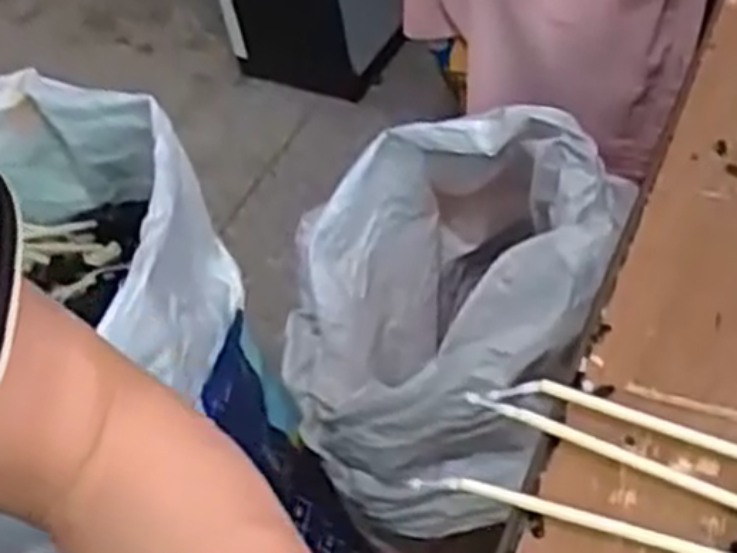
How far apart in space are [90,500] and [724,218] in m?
0.38

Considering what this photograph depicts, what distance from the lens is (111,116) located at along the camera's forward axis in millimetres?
770

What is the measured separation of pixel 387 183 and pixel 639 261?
350 mm

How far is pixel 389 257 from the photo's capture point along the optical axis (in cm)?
93.4

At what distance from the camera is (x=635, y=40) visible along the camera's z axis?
0.86 metres

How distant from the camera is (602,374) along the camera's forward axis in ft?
1.66

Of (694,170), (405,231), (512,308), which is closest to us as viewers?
(694,170)

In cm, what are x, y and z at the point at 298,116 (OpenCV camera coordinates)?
(-10.9, -25.5, 168.3)

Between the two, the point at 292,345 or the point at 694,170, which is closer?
the point at 694,170

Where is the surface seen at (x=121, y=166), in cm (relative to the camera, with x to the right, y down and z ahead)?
(-18.9, -8.6, 83.2)

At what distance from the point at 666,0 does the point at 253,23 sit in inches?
36.25

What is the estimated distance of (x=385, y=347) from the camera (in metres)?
0.95

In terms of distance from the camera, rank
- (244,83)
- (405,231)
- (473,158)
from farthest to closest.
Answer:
(244,83) → (405,231) → (473,158)

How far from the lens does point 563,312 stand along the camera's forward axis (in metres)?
0.73

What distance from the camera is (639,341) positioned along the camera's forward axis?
1.672 feet

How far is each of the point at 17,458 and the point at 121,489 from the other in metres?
0.03

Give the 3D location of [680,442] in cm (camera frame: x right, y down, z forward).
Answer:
(14.2, 7.6, 46.6)

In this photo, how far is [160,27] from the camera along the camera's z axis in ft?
6.08

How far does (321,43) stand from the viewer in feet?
5.21

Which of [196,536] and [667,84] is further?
[667,84]

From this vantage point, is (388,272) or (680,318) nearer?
(680,318)

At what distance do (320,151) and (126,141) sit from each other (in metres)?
0.83
